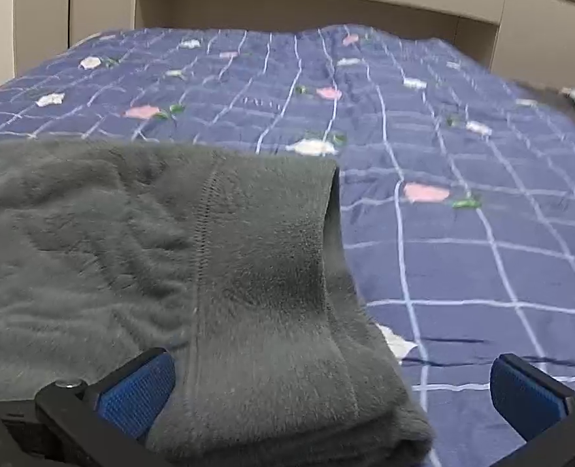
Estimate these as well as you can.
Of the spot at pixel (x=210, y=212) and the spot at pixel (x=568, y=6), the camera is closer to the spot at pixel (x=210, y=212).
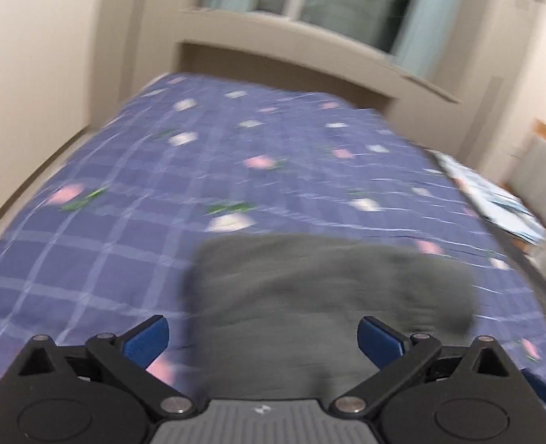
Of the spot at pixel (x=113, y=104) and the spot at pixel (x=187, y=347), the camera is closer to the spot at pixel (x=187, y=347).
